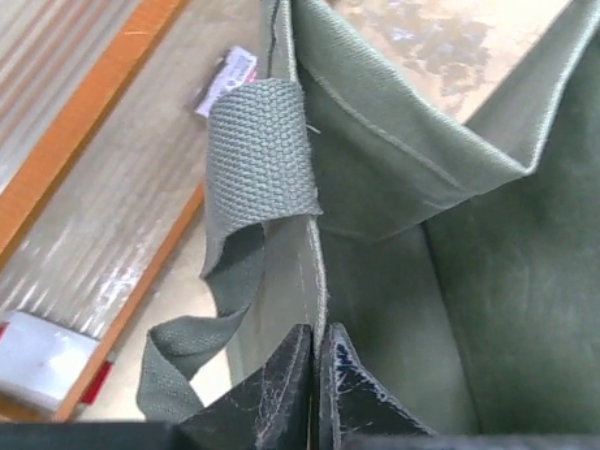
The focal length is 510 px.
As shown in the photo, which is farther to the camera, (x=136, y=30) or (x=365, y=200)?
(x=136, y=30)

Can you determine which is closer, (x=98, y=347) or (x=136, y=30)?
(x=136, y=30)

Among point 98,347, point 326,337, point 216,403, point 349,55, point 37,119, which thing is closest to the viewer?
point 216,403

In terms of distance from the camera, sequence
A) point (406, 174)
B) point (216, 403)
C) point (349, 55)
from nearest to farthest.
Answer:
point (216, 403) → point (349, 55) → point (406, 174)

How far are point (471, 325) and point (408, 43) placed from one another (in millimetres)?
285

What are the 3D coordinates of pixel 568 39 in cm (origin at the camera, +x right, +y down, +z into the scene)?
(9.9, -6.9, 18.1)

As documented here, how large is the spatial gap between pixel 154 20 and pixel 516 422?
31.8 cm

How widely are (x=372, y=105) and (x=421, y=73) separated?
334 mm

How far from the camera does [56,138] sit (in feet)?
0.904

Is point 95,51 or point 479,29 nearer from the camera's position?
point 95,51

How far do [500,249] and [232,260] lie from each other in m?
0.186

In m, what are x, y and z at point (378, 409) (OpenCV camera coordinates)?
(0.013, 0.030, 0.081)

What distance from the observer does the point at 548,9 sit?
0.505m

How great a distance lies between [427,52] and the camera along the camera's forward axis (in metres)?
0.483

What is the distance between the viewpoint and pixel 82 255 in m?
0.418

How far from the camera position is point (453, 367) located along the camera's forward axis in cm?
35.0

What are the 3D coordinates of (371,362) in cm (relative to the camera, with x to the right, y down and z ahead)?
(5.0, 9.6, 34.9)

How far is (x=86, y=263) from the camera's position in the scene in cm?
41.6

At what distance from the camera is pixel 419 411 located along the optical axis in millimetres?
340

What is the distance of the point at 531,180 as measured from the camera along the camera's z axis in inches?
10.08

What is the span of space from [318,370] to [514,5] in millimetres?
511

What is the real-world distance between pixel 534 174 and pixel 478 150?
0.373 ft

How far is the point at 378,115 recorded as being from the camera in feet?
0.576
